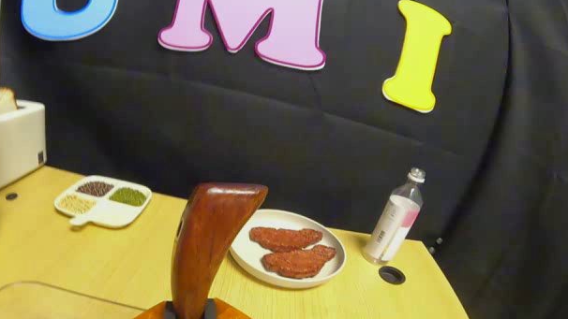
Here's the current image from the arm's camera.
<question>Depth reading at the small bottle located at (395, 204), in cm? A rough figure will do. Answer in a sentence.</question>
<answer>It's 49 cm away.</answer>
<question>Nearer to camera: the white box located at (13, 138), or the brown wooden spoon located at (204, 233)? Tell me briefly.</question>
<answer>The brown wooden spoon, it seems.</answer>
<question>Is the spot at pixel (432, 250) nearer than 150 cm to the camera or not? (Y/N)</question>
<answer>Y</answer>
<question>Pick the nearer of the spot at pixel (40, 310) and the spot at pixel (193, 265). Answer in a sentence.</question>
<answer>The spot at pixel (193, 265) is in front.</answer>
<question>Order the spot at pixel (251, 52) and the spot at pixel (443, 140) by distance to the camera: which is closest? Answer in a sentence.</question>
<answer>It's the spot at pixel (251, 52).</answer>
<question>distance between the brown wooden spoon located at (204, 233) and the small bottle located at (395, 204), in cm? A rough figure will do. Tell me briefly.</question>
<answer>Around 45 cm.</answer>
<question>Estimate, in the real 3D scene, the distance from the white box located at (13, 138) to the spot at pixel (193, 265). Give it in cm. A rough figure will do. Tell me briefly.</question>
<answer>Estimated: 56 cm.</answer>
